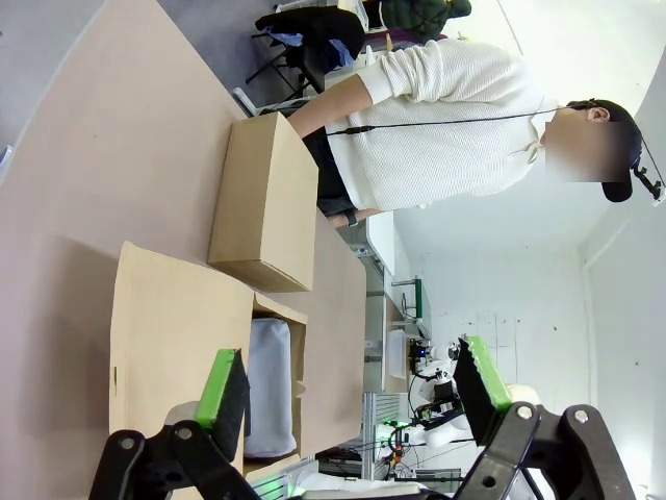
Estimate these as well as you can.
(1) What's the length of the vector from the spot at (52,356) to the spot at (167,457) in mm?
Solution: 307 millimeters
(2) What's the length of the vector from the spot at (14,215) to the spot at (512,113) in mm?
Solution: 947 millimeters
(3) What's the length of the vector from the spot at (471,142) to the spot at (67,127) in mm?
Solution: 825 millimeters
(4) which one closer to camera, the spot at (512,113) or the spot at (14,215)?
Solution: the spot at (14,215)
